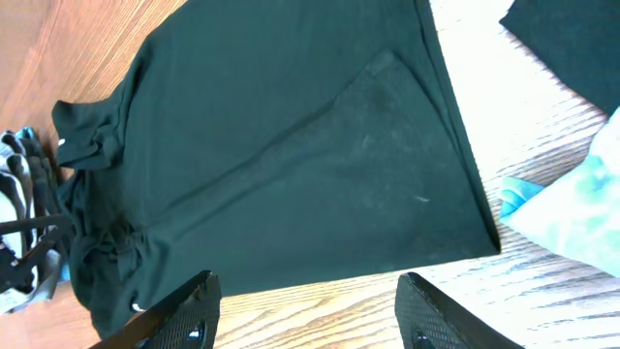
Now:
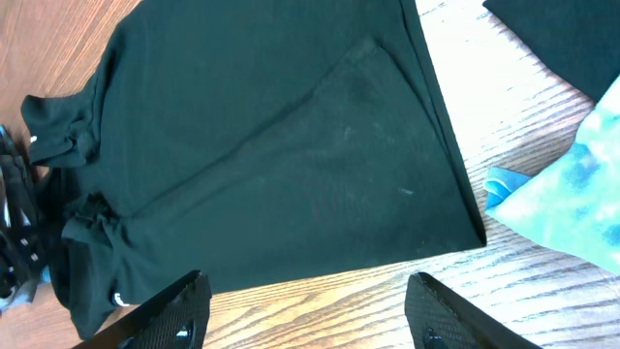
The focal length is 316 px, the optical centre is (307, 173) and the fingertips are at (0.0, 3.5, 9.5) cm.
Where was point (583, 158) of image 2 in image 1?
[598, 169]
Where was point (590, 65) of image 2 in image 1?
[603, 79]
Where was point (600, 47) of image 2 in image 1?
[612, 61]
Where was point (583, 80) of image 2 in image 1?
[597, 94]
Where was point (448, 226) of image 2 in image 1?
[462, 233]
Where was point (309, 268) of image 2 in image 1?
[323, 272]
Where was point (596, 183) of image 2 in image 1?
[610, 194]
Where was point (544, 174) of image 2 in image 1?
[558, 184]
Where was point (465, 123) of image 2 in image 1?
[482, 135]
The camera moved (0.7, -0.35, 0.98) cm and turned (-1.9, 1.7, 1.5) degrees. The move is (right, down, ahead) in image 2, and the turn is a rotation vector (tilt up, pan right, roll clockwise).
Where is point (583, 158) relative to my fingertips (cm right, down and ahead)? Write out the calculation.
Same point in image 1: (598, 169)
Lens distortion: small
With the camera's turn undone = (598, 169) rotated by (1.9, -1.7, -1.5) degrees = (581, 151)
Disparity in y = 151 − 158 = -7 px, too small to triangulate
Depth ≈ 15.4 cm
Right of the camera ≈ 13.7 cm
Down from the camera ≈ -0.7 cm
Offset = (right, down, depth) − fingertips = (13.7, -0.7, 15.4) − (0.0, 3.5, 9.5) = (13.7, -4.2, 5.9) cm
Between the fingers? no
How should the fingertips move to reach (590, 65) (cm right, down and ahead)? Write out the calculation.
Same point in image 1: (603, 79)
Lens distortion: small
With the camera's turn undone = (603, 79) rotated by (1.9, -1.7, -1.5) degrees = (586, 63)
Disparity in x = 586 − 590 = -4 px, too small to triangulate
Depth ≈ 15.0 cm
Right of the camera ≈ 13.6 cm
Down from the camera ≈ -5.2 cm
Offset = (right, down, depth) − fingertips = (13.6, -5.2, 15.0) − (0.0, 3.5, 9.5) = (13.6, -8.7, 5.5) cm
Between the fingers? no
